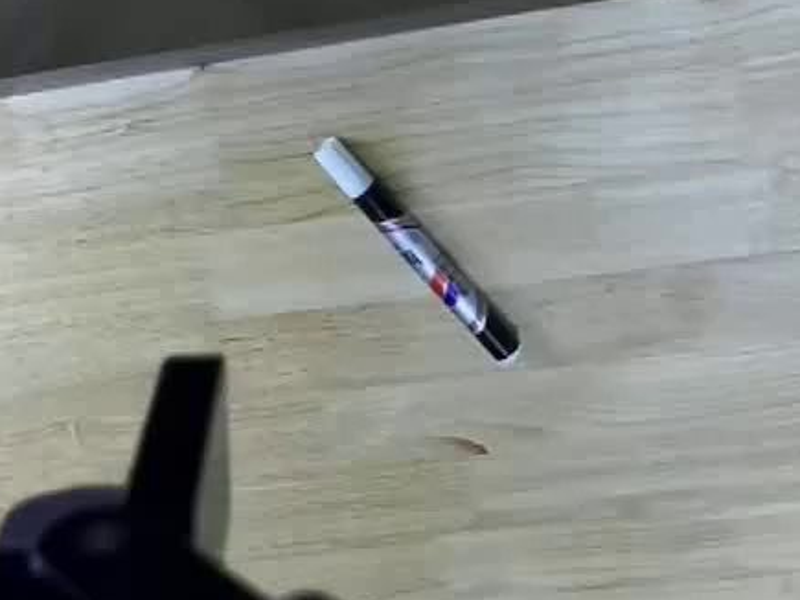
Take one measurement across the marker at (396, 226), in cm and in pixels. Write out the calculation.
True span ~ 14.3 cm
Endpoints: (320, 144), (515, 354)
Apparent span = sqrt((515 - 320)**2 + (354 - 144)**2) = 287 px
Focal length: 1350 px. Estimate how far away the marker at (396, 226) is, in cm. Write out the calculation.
Distance = focal length * true span / apparent span = 1350 * 14.3 / 287 = 67.3 cm
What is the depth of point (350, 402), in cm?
71.6
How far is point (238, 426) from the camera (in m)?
0.73
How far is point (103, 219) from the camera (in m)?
0.68
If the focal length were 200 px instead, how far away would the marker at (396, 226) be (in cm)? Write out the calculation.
Distance = focal length * true span / apparent span = 200 * 14.3 / 287 = 10.0 cm
